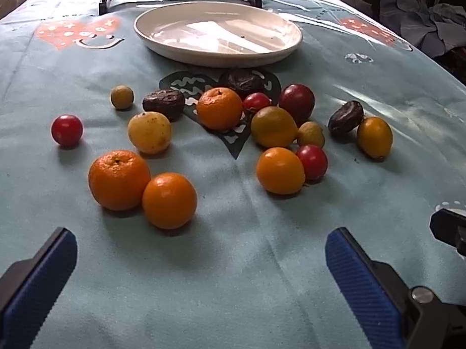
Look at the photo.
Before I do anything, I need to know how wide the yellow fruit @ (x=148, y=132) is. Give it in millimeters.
37 mm

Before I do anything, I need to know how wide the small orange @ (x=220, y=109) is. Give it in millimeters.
45 mm

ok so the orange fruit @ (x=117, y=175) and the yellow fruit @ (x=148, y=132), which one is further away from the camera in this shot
the yellow fruit

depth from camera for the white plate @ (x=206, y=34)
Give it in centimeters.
48.1 cm

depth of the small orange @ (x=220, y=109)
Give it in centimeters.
28.7 cm

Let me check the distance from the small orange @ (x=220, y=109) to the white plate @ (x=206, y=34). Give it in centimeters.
24.1 cm

